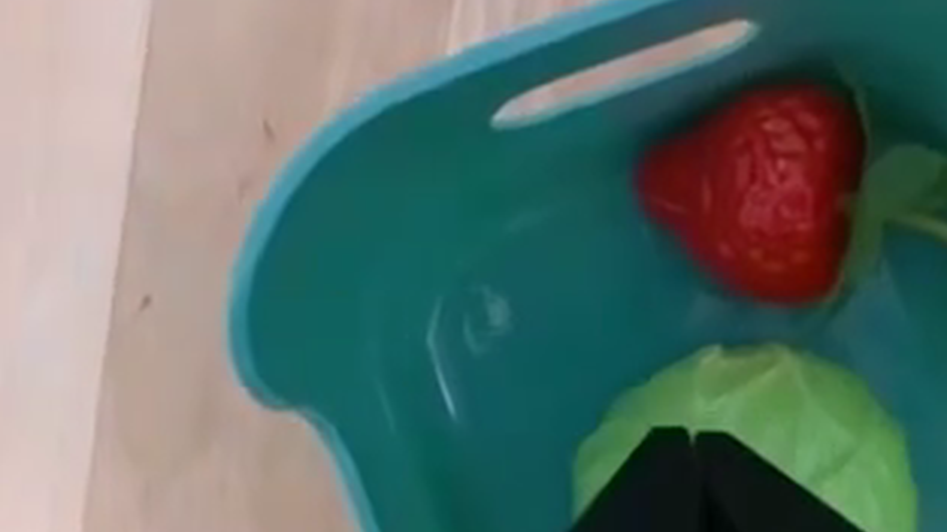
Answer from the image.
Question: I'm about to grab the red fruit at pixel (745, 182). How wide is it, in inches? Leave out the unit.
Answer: 1.2

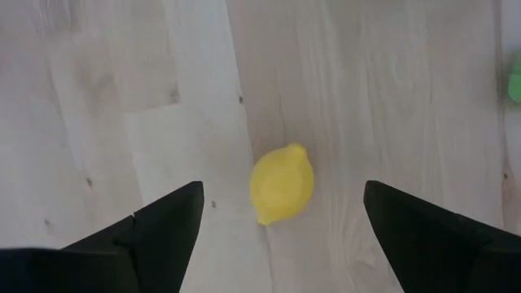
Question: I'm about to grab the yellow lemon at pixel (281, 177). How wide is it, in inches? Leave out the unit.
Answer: 1.7

